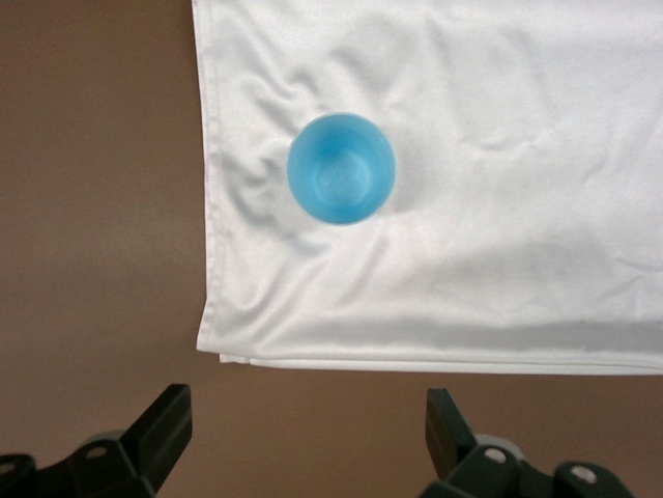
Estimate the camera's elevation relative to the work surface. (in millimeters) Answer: 362
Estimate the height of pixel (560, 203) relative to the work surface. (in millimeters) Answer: 0
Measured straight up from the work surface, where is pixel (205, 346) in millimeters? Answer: 17
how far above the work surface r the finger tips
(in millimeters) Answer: 205
